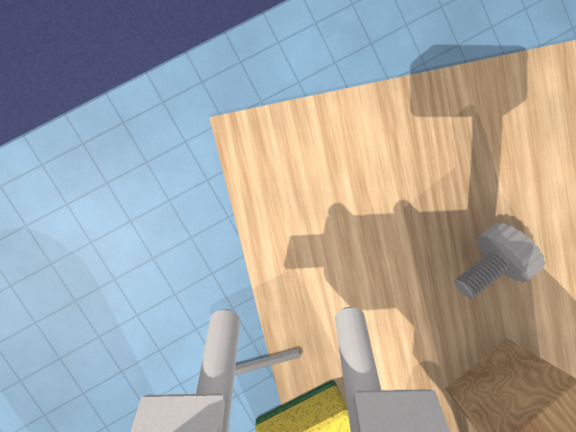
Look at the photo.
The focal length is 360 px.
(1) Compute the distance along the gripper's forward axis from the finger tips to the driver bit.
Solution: Approx. 6.0 centimeters
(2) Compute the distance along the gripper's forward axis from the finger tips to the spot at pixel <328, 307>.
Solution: Approx. 8.5 centimeters
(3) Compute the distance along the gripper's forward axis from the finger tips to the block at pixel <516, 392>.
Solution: Approx. 3.8 centimeters
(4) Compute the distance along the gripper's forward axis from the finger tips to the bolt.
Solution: Approx. 9.2 centimeters
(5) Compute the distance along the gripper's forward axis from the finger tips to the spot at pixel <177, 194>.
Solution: Approx. 11.8 centimeters
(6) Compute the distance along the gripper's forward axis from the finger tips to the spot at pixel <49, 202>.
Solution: Approx. 10.9 centimeters
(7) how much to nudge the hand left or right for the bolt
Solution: Right: 13.6 centimeters
